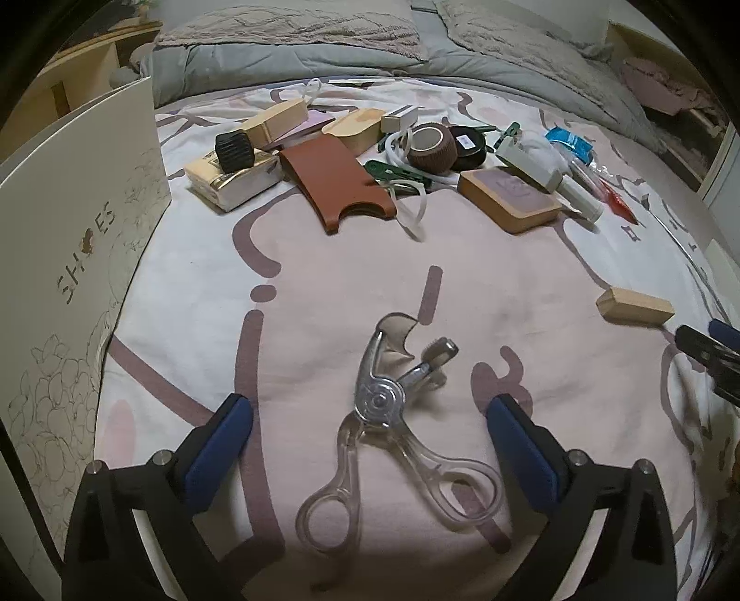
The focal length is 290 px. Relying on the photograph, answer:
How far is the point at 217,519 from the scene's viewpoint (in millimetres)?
74

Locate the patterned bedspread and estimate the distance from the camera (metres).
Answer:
[324,287], 0.136 metres

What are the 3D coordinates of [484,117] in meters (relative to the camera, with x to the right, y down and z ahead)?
(0.163, -0.278, 0.300)

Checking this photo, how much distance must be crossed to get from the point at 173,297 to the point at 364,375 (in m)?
0.12

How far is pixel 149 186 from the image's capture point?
0.473 feet

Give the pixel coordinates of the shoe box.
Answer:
[70, 259]

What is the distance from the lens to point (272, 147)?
21.5cm

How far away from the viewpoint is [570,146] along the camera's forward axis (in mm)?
241

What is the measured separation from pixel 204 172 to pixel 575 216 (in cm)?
31.0

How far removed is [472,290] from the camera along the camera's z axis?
137 mm

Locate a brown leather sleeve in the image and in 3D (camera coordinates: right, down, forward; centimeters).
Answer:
[338, 180], at (-1.9, -8.9, 17.2)

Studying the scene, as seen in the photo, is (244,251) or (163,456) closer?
(163,456)

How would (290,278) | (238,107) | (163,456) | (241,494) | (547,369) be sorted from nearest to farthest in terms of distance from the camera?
(163,456) → (241,494) → (547,369) → (290,278) → (238,107)

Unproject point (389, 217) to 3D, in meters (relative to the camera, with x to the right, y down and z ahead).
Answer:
(0.014, -0.061, 0.168)

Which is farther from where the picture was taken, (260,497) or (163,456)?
(260,497)

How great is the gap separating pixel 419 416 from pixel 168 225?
21.0 centimetres

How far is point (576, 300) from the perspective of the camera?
136 millimetres

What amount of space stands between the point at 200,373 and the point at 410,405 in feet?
0.30

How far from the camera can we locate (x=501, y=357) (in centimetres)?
11.6

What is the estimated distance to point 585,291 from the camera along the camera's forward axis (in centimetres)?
14.1
